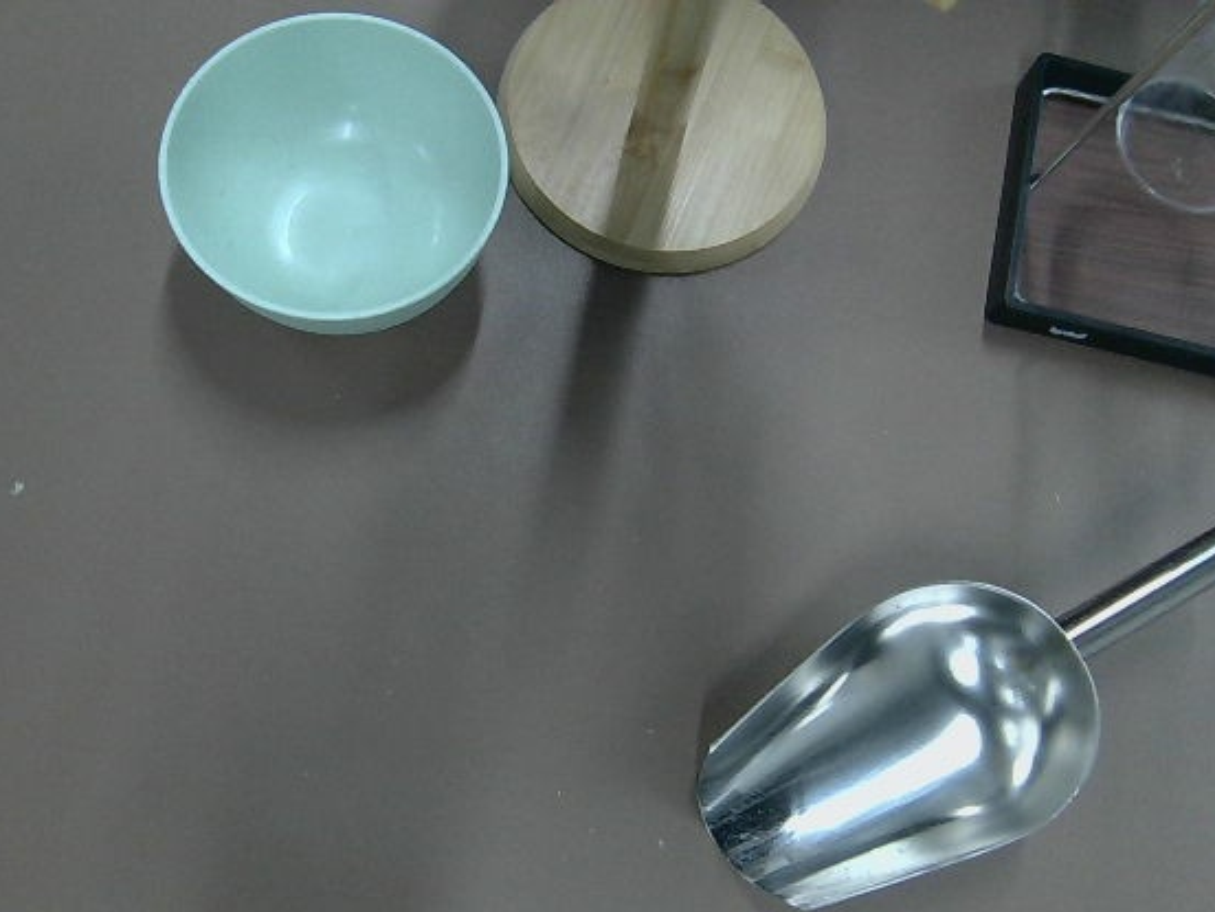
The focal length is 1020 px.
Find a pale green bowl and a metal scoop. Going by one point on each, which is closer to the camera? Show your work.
Pale green bowl: at (335, 154), depth ≈ 44.1 cm
Metal scoop: at (937, 735), depth ≈ 38.7 cm
Depths: 38.7 < 44.1
Closer: metal scoop
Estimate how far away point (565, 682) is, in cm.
40.8
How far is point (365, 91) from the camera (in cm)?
43.1
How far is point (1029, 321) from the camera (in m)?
0.446
